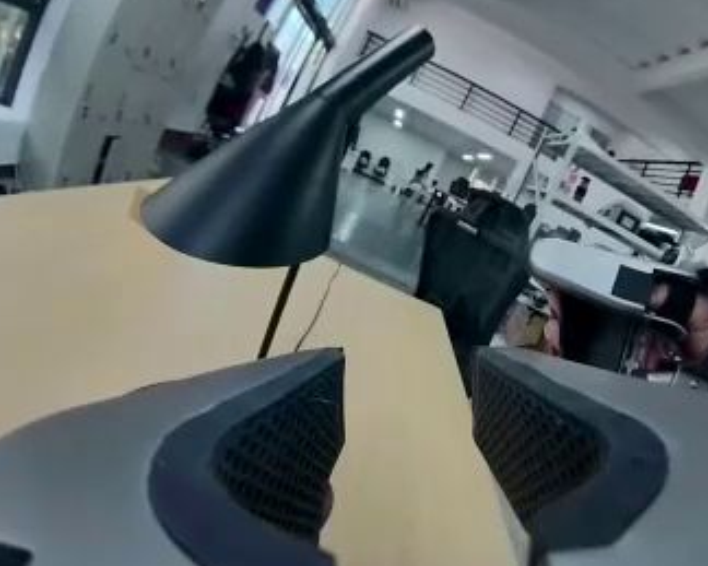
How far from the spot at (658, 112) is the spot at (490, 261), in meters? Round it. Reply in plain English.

That's roughly 2.8 m.

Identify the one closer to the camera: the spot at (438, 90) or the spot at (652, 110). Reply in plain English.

That would be the spot at (652, 110).

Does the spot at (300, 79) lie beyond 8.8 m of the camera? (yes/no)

No.

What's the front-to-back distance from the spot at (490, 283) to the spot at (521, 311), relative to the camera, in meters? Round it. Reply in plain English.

That's about 1.5 m.

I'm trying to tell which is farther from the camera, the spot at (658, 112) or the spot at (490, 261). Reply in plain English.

It's the spot at (658, 112).

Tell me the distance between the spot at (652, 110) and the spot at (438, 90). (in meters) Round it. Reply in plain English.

Best guess: 3.1 m.

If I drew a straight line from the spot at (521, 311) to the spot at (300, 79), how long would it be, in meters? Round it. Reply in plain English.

Around 4.7 m, point to point.

